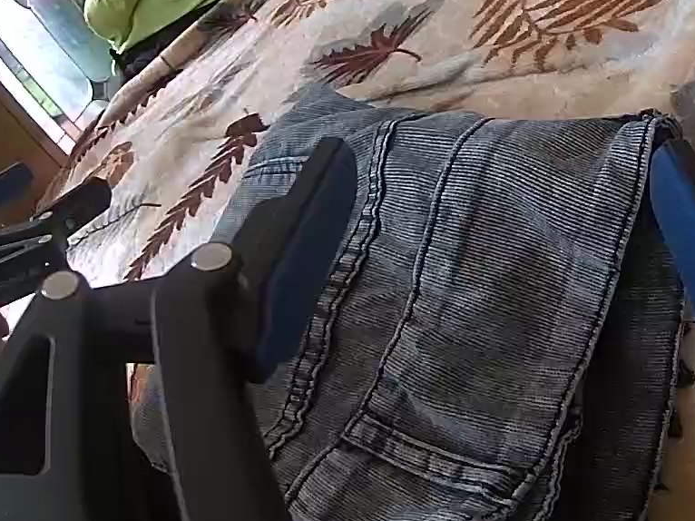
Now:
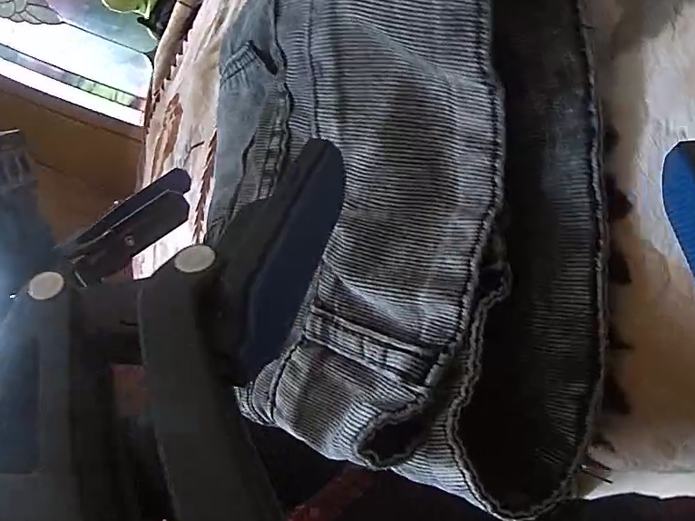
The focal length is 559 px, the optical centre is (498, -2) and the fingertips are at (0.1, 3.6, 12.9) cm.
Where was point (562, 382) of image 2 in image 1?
[614, 509]
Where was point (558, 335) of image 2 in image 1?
[618, 471]
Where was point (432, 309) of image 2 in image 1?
[516, 438]
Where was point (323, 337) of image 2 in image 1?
[375, 446]
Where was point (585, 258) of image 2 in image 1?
[654, 413]
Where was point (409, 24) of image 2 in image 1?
[563, 204]
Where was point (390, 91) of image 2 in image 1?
[515, 252]
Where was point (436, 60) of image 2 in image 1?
[576, 239]
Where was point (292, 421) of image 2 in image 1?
[318, 517]
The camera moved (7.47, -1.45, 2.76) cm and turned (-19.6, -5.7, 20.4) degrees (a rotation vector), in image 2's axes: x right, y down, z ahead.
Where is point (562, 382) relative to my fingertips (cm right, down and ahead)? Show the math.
Match in image 1: (614, 509)
Lens distortion: too large to triangulate
Depth ≈ 12.0 cm
Right of the camera ≈ 1.7 cm
Down from the camera ≈ 10.0 cm
Offset = (right, down, depth) − fingertips = (1.7, 10.0, 12.0) − (0.1, 3.6, 12.9) = (1.6, 6.4, -0.9) cm
Between the fingers? no
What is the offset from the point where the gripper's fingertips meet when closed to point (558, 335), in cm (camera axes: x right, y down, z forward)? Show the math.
Match in image 1: (618, 471)
Lens distortion: too large to triangulate
Depth ≈ 12.6 cm
Right of the camera ≈ 1.6 cm
Down from the camera ≈ 8.8 cm
Offset = (right, down, depth) − fingertips = (1.6, 8.8, 12.6) − (0.1, 3.6, 12.9) = (1.5, 5.2, -0.3) cm
Between the fingers? no
